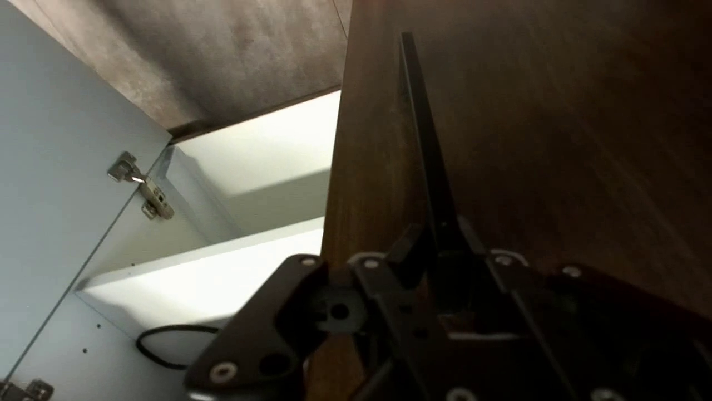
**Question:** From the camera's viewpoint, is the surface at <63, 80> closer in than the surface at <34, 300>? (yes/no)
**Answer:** no

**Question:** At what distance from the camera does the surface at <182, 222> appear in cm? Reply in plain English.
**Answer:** 68.4 centimeters from the camera.

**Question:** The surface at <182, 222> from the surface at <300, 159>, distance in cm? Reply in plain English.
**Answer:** About 22.3 centimeters apart.

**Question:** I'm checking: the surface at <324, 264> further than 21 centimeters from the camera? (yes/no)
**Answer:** no

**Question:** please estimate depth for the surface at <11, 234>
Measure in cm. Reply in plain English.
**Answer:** Estimated at 44.3 centimeters.

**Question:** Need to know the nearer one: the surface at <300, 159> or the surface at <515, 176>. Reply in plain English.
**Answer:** Closer: the surface at <515, 176>

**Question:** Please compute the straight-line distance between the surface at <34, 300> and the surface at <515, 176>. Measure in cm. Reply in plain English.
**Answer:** My estimate is 49.7 centimeters.

